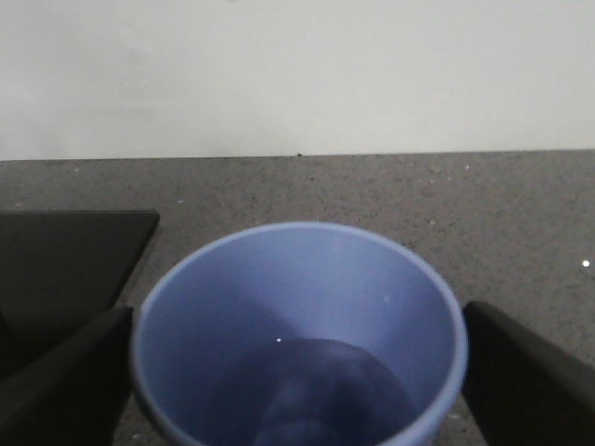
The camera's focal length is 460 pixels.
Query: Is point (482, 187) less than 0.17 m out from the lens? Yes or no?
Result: no
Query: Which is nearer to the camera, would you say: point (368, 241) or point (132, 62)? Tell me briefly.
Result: Pretty sure it's point (368, 241).
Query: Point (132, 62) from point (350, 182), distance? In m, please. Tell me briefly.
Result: It comes to 0.209 m.
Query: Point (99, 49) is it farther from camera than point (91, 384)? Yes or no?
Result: yes
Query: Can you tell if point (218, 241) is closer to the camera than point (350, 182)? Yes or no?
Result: yes
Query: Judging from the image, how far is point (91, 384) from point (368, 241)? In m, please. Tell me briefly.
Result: I get 0.076 m.
